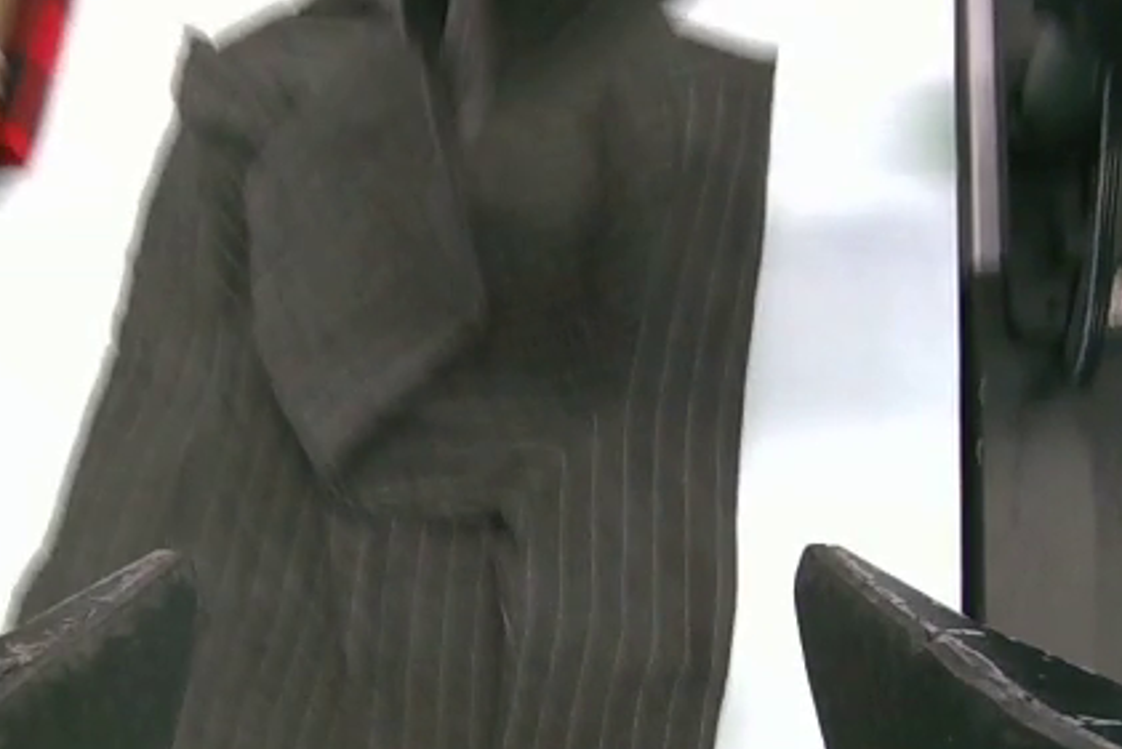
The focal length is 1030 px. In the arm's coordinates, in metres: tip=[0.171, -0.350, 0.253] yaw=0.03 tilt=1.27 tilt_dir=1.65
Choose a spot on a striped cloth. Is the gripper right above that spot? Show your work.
Striped cloth: pixel (443, 710)
Where the gripper would land: (611, 733)
Offset right in the image ≈ -0.059 m
Offset up in the image ≈ 0.009 m
Image right, in the arm's axes = (cos(yaw), sin(yaw)) = (cos(0.03), sin(0.03)) = (1.000, 0.030)
Image up, in the arm's axes = (-sin(yaw), cos(yaw)) = (-0.030, 1.000)
Move = offset right × image right + offset up × image up = -0.059 × (1.000, 0.030) + 0.009 × (-0.030, 1.000) = (-0.059, 0.007) m
New position = tip + move = (0.171, -0.350) + (-0.059, 0.007) = (0.112, -0.343) m
Length of the move = √((-0.059)² + 0.007²) = 0.059 m
Lined up (within 0.02 m)? 0.059 ≥ 0.02, so no
